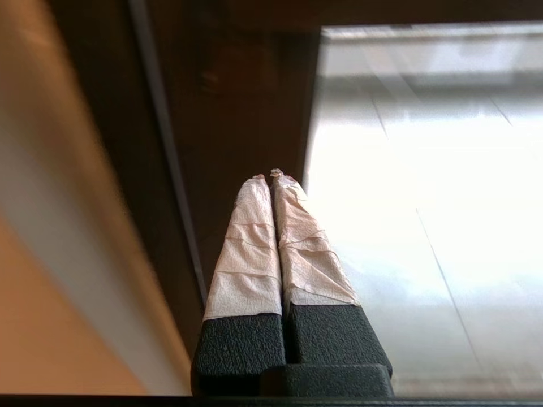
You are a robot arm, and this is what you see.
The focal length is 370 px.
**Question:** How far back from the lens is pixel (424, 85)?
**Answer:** 194 centimeters from the camera.

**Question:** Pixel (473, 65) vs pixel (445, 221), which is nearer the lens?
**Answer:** Pixel (445, 221) is in front.

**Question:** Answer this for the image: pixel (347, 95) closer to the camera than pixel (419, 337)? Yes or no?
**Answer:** no

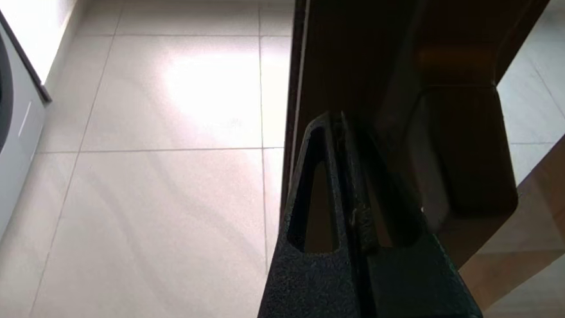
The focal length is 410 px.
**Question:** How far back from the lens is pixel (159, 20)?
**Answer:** 177 centimeters from the camera.

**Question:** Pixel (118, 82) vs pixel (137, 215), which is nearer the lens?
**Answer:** Pixel (137, 215) is in front.

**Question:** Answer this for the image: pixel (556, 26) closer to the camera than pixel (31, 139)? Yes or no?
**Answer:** no

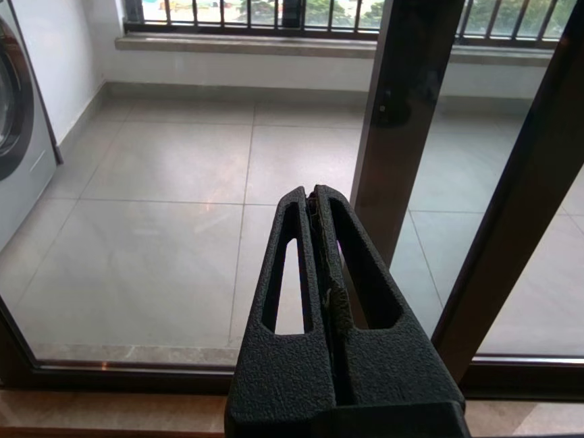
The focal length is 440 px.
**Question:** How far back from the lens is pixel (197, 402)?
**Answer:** 100 centimeters from the camera.

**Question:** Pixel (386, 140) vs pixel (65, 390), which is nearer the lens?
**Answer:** Pixel (386, 140) is in front.

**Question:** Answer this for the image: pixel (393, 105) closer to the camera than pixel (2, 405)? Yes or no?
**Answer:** yes

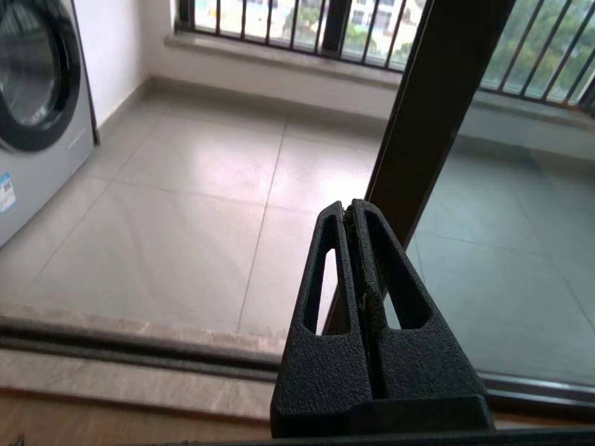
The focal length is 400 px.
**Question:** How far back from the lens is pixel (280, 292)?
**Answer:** 132 centimeters from the camera.

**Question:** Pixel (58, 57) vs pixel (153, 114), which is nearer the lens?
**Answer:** Pixel (58, 57) is in front.

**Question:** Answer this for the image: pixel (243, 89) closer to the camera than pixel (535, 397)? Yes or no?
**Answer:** no

